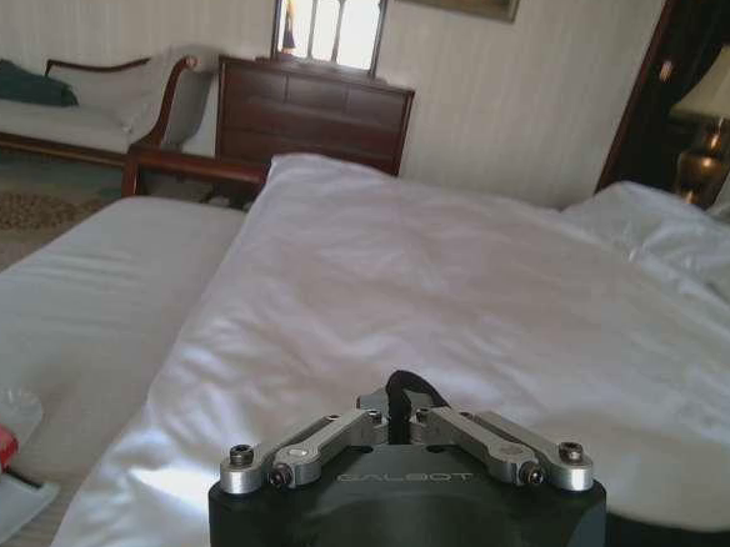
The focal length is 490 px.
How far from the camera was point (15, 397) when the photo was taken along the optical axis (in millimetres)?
586

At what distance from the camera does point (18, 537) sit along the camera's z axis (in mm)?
481

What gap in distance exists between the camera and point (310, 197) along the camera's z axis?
1239 mm

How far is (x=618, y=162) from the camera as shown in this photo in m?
3.482

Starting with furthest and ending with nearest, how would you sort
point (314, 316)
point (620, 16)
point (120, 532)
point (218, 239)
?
point (620, 16), point (218, 239), point (314, 316), point (120, 532)

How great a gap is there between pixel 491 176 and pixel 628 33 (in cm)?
125.4

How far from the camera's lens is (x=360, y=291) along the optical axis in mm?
762

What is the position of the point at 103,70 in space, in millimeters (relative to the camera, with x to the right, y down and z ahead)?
(-1674, -1298, 3164)

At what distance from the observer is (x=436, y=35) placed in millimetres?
3268

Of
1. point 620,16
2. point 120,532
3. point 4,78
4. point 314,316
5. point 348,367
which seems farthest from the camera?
point 620,16

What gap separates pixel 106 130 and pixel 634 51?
3383 mm

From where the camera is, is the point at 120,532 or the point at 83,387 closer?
the point at 120,532

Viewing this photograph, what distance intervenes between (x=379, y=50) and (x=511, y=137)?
3.633 ft

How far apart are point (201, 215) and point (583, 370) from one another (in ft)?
3.855

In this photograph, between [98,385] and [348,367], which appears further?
[98,385]

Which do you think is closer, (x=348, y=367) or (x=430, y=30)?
(x=348, y=367)

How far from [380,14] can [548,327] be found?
296.8 cm

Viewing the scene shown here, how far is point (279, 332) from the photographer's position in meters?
0.620

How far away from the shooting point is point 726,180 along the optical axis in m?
2.493

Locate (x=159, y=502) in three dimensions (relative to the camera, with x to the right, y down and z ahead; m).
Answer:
(-0.159, 0.178, 0.373)

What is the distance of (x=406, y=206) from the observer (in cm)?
128.9

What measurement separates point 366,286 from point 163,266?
571 millimetres

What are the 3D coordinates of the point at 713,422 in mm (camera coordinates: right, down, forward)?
(454, 195, 634)
